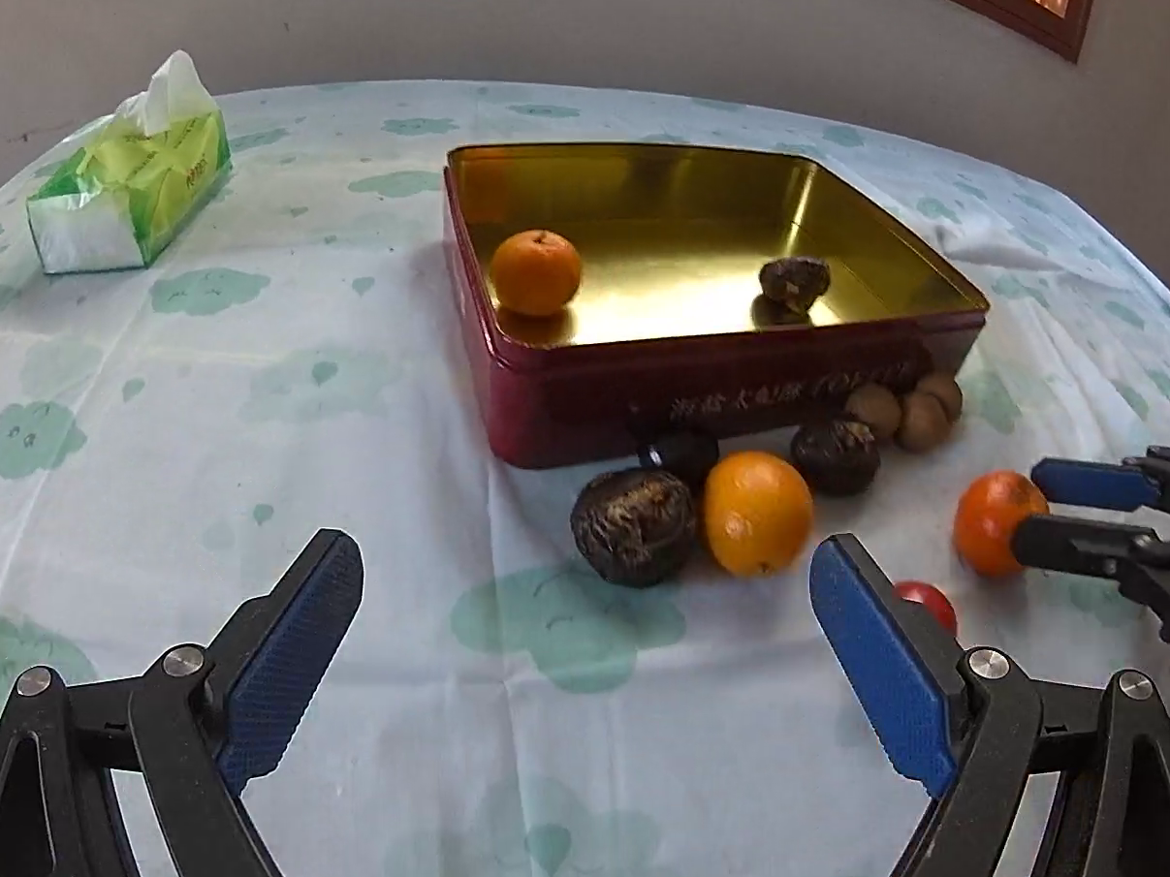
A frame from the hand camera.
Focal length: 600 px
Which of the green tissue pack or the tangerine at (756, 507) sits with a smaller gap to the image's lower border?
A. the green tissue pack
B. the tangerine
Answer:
B. the tangerine
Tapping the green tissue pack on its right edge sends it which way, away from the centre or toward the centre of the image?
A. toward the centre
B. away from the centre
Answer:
B. away from the centre
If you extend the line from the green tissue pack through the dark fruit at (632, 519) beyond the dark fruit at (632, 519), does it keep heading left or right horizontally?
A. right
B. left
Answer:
A. right
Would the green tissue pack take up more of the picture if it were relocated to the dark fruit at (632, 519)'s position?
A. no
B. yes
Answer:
B. yes
